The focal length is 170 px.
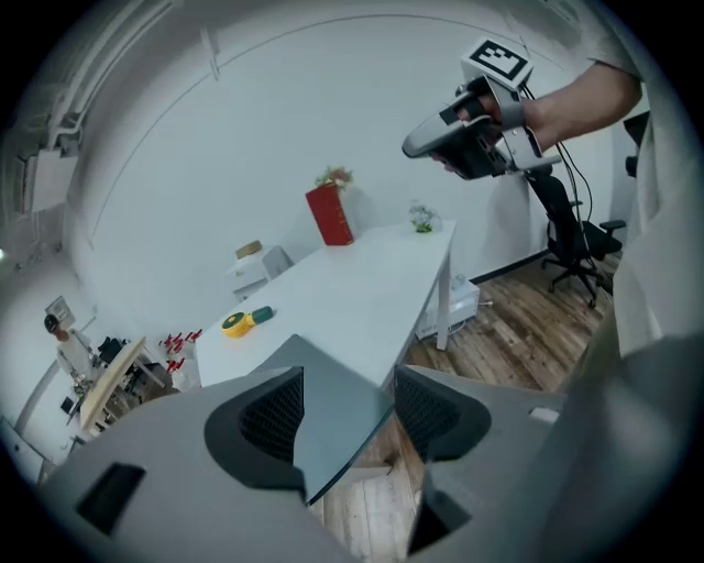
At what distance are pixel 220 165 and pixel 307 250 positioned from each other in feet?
2.602

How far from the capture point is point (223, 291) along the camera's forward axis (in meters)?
1.161

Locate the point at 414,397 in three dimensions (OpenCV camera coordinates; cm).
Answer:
(3.2, 5.9, 7.2)

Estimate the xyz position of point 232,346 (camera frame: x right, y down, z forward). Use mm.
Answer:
(-306, 166, 359)

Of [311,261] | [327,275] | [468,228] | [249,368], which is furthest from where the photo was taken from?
[468,228]

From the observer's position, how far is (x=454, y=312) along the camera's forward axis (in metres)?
0.976

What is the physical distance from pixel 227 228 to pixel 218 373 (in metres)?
1.010

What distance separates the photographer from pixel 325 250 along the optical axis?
31.29 inches

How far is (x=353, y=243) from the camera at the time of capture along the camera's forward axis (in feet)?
2.400

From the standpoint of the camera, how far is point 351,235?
737 mm

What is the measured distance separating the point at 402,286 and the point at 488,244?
130.4cm

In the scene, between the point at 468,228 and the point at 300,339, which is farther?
the point at 468,228

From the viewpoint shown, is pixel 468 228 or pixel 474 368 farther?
pixel 468 228

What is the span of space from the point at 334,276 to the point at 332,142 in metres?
0.806

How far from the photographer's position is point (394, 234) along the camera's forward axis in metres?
0.665

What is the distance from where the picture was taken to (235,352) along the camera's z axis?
1.104 feet

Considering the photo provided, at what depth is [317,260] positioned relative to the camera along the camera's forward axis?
696 millimetres

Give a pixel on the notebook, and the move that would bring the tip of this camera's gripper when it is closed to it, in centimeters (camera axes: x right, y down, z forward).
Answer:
(336, 423), offset (-2.6, 11.1, 4.8)
